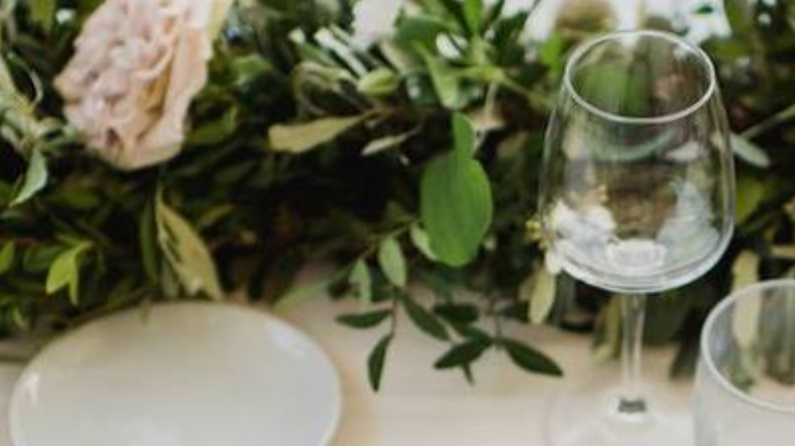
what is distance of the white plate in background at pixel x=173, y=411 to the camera The depth is 112.4 cm.
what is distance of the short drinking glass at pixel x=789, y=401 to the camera The depth is 109.8 cm.
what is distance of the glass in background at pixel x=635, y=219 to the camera The depth is 103.4 cm.
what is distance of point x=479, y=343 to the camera The depth is 111.8 cm.
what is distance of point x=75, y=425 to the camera The depth is 111.6 cm.
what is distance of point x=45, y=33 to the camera The depth is 114.7 cm.
